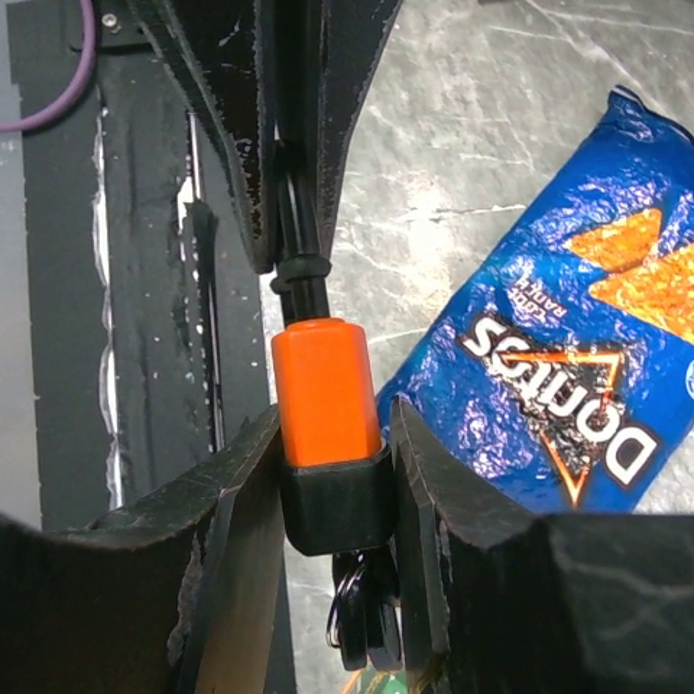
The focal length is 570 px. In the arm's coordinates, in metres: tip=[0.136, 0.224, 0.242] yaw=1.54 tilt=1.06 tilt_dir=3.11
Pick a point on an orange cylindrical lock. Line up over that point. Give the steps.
Orange cylindrical lock: at (324, 398)
Going straight down, the gripper lands at: (338, 414)
Gap right in the picture ≈ -0.001 m
Gap up in the picture ≈ 0.001 m
Picture right, in the arm's axes = (cos(yaw), sin(yaw)) = (cos(1.54), sin(1.54)) = (0.031, 1.000)
Picture up, in the arm's axes = (-sin(yaw), cos(yaw)) = (-1.000, 0.031)
Move = gap right × picture right + gap up × picture up = -0.001 × (0.031, 1.000) + 0.001 × (-1.000, 0.031) = (-0.001, -0.001) m
New position = tip + move = (0.136, 0.224) + (-0.001, -0.001) = (0.135, 0.223) m
Length of the move = √((-0.001)² + (-0.001)²) = 0.001 m
Already lined up (within 0.02 m)? 0.001 < 0.02, so yes
